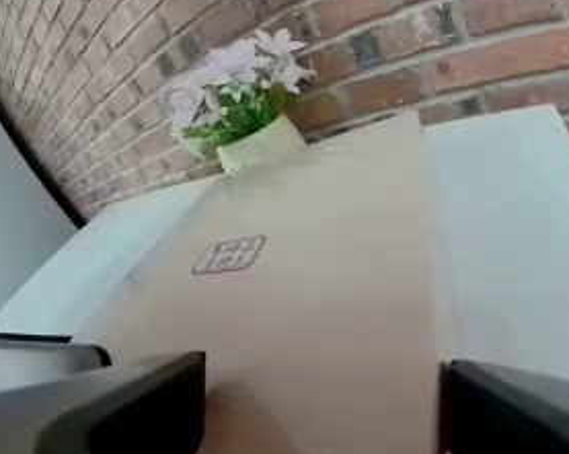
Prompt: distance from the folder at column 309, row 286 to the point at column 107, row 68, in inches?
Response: 28.1in

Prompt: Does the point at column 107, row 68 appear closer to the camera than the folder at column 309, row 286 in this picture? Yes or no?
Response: No

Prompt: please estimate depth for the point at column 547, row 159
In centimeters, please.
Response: 19.6cm

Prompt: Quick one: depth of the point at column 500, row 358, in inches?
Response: 4.9in

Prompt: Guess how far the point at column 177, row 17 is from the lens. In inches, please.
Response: 17.1in

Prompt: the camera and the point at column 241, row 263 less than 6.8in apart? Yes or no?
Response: Yes

